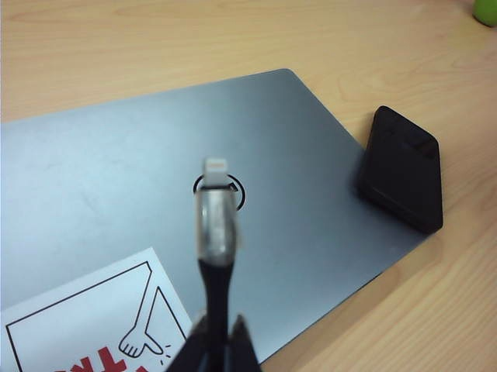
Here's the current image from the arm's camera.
**Question:** If the image were rotated 180 degrees in its own plane, which side of the phone located at 399,177 would the silver laptop located at 99,177 be on, left or right?
**Answer:** right

**Question:** Would sliding the silver laptop located at 99,177 leftward in the image start closing the horizontal gap to the phone located at 399,177?
**Answer:** no

